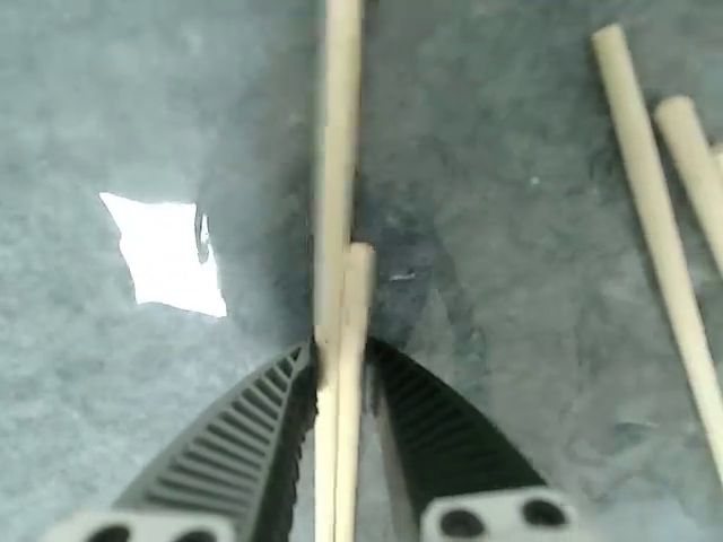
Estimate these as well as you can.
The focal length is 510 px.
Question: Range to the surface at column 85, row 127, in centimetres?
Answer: 10 centimetres

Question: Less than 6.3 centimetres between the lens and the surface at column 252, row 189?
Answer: no

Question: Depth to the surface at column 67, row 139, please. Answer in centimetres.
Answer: 10 centimetres

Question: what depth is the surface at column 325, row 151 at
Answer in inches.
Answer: 4 inches

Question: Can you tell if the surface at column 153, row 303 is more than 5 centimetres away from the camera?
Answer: yes

